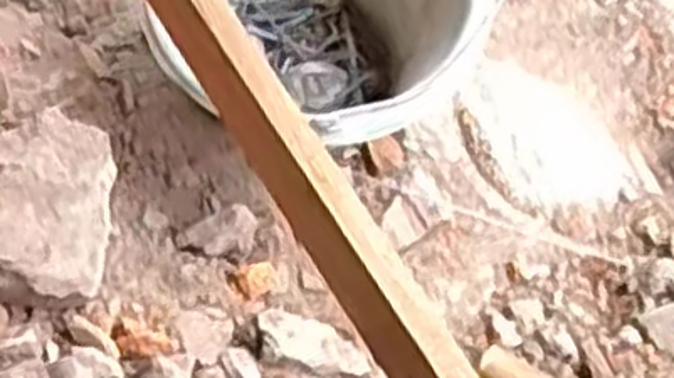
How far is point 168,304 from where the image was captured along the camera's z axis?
34.05 inches

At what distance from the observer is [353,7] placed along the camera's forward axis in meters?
1.042

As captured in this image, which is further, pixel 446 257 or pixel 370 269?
pixel 446 257

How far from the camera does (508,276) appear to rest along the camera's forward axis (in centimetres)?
97.0

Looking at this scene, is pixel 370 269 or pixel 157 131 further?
pixel 157 131

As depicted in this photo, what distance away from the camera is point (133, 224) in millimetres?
894

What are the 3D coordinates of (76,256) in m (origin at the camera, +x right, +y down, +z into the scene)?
(-0.188, 0.049, 0.802)

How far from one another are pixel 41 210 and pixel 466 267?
14.39 inches

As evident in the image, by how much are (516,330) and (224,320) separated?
0.799 feet

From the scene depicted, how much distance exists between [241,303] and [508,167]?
0.302m

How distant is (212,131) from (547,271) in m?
0.308

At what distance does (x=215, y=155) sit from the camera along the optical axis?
95.8 cm

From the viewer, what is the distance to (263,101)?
0.498m

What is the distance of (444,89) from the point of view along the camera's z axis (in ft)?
2.775

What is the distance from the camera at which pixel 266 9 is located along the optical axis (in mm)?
1007

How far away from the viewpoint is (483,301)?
955 mm

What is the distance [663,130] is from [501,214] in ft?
0.612

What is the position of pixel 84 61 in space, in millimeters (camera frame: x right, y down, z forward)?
(-216, -110, 957)

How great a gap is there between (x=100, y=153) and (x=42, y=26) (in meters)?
0.190

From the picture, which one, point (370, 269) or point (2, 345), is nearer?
point (370, 269)

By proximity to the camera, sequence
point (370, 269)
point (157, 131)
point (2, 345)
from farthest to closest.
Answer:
point (157, 131) > point (2, 345) > point (370, 269)

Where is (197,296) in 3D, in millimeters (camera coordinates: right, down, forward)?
(-109, 84, 871)

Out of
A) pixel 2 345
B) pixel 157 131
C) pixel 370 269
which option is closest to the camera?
pixel 370 269
